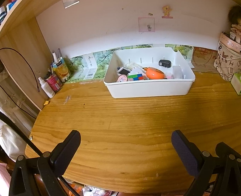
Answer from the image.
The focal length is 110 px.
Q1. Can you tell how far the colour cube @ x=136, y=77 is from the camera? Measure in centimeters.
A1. Depth: 38.3 cm.

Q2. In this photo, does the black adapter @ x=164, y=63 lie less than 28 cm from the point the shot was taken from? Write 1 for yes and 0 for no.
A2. 0

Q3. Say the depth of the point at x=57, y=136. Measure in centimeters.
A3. 34.8 cm or so.

